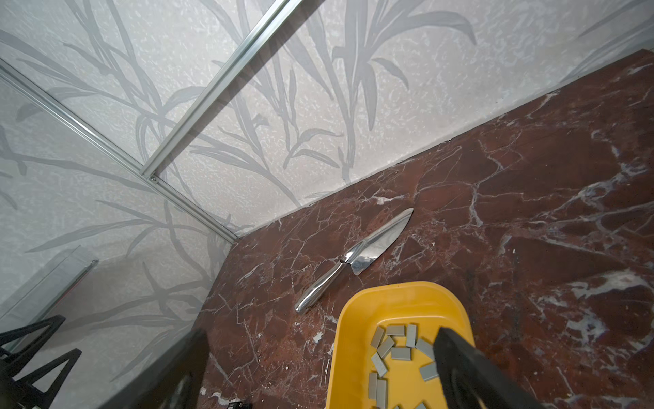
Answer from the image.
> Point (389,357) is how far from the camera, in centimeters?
Approximately 31.8 cm.
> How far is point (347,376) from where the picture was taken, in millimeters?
Maybe 301 mm.
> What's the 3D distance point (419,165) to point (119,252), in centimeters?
approx 89.3 cm
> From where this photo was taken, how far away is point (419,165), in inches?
It's 20.1 in away.
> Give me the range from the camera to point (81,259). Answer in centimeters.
It's roughly 57.6 cm from the lens.
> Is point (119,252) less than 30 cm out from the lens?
No
